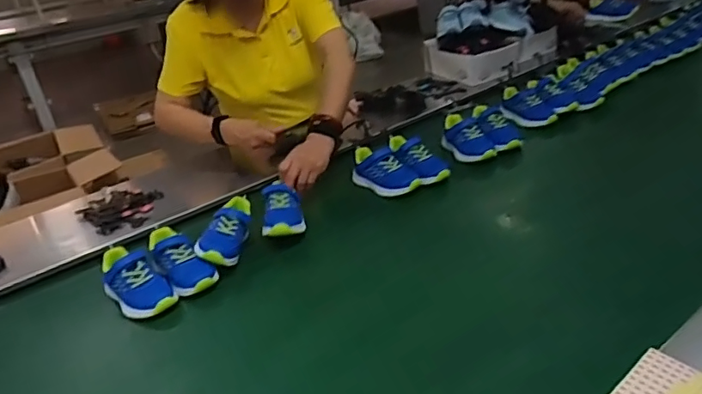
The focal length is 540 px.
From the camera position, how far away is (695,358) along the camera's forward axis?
615 mm

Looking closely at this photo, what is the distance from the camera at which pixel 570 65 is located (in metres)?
1.44

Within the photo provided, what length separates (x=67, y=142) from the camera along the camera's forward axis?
2378 mm

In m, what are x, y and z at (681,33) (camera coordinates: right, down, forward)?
(1.009, -0.498, 1.636)

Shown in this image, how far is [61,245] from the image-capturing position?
3.327 feet

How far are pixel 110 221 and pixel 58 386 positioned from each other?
34.5cm

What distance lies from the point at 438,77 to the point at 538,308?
1.01 metres

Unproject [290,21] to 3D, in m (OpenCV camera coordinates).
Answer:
(-0.136, -0.399, 1.218)

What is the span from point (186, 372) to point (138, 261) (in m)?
0.20

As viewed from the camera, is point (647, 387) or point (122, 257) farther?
point (122, 257)

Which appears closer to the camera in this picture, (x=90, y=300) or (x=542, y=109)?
(x=90, y=300)

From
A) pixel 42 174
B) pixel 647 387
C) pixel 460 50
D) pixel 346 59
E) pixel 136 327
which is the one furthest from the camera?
pixel 42 174

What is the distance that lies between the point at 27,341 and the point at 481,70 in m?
1.25

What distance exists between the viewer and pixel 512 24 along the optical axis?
1.58m

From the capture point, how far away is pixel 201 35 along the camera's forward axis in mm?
1222

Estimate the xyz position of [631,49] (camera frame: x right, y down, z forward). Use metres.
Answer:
(0.788, -0.416, 1.508)

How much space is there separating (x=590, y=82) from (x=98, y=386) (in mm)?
1265

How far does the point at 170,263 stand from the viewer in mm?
874

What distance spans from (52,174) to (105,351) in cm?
154.9

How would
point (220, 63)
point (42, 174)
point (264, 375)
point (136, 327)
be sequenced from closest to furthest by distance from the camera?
point (264, 375) < point (136, 327) < point (220, 63) < point (42, 174)

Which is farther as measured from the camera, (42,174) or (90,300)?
(42,174)

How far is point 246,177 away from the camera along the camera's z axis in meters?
1.27

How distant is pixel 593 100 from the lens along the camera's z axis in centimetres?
132.3
